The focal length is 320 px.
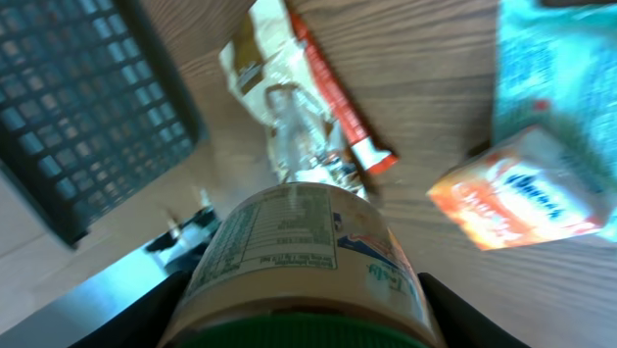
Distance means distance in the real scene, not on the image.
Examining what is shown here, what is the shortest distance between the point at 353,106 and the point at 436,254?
157 millimetres

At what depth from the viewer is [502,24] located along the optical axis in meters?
0.148

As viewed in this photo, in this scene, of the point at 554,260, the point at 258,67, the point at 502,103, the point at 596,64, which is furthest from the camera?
the point at 258,67

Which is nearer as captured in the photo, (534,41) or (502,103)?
(534,41)

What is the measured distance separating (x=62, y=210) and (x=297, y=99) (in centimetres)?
38.3

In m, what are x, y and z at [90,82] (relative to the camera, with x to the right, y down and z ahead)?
(-0.320, -0.134, 0.458)

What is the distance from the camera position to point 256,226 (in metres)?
0.083

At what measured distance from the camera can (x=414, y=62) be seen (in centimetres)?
21.1

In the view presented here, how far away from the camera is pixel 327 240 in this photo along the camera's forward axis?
0.248 ft

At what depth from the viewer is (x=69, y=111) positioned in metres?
0.443

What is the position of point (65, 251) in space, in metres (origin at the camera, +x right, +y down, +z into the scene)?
(-0.560, 0.178, 0.719)

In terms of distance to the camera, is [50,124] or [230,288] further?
[50,124]

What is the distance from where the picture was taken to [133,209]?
0.807m

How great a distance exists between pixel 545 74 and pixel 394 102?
109mm

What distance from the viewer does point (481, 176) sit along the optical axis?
16.2cm

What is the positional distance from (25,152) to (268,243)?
1.639 feet

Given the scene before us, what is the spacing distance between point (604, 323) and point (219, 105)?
1.569ft

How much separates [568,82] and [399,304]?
13.3 cm

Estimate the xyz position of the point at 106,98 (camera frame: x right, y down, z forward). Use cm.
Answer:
(-30.5, -11.4, 47.2)

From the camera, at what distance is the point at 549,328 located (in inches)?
9.63

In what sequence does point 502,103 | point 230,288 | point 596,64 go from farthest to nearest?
1. point 502,103
2. point 596,64
3. point 230,288

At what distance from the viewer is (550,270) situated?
218 millimetres

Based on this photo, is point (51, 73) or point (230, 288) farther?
point (51, 73)
